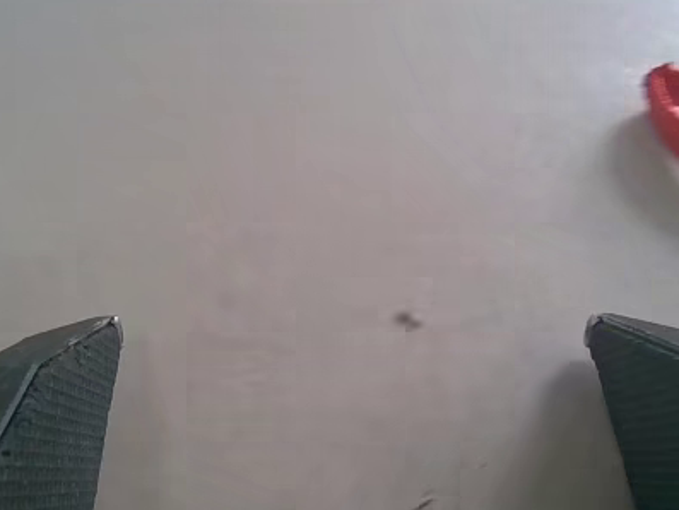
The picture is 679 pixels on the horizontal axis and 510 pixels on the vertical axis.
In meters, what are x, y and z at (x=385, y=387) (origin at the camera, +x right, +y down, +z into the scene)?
(0.007, 0.021, 0.106)

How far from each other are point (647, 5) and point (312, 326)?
14.9 cm

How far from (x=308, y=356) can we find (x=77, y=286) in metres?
0.045

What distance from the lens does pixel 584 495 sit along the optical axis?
0.306ft

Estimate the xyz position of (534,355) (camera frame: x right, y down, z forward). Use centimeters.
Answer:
(3.2, 1.6, 11.1)

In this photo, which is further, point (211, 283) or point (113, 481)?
point (211, 283)

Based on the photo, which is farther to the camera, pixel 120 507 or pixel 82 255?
pixel 82 255

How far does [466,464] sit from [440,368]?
17 mm

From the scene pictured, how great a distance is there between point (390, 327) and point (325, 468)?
28mm

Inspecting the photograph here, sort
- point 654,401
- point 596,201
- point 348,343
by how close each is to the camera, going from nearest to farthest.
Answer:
1. point 654,401
2. point 348,343
3. point 596,201

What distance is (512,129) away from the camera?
0.157 m

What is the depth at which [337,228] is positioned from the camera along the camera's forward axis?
0.132 metres

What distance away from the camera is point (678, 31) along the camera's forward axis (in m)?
0.188

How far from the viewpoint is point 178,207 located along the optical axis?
13.5 cm

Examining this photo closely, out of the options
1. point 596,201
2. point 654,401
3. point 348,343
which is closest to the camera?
point 654,401

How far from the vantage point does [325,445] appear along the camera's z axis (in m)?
0.098

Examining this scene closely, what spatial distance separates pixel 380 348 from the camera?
111mm

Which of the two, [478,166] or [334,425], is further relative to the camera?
[478,166]

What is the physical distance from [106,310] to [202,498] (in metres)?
0.041

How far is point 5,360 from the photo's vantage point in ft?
0.234

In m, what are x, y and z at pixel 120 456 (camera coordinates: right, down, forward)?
(-0.033, 0.030, 0.097)

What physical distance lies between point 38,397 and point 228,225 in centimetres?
6.7

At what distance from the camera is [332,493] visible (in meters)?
0.093
